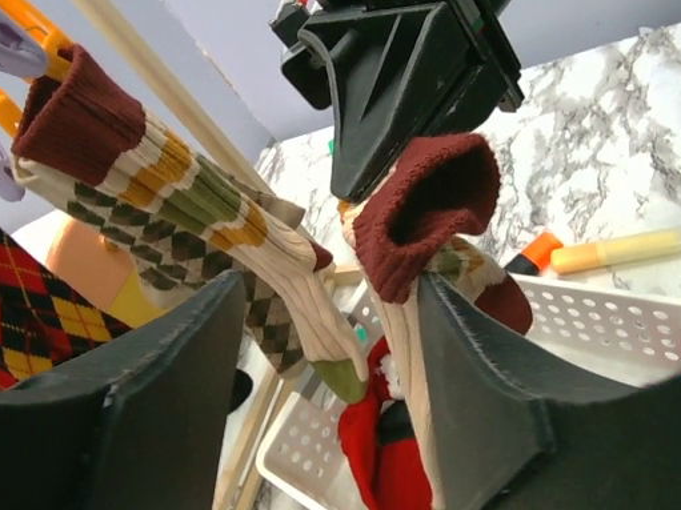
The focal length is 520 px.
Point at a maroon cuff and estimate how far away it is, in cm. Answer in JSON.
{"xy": [440, 195], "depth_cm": 16.1}
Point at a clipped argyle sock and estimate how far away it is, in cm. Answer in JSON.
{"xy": [81, 128], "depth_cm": 22.9}
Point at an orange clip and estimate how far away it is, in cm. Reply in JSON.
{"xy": [13, 1], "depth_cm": 23.0}
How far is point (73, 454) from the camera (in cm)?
5.7
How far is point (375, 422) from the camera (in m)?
0.42
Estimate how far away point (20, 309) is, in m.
0.40
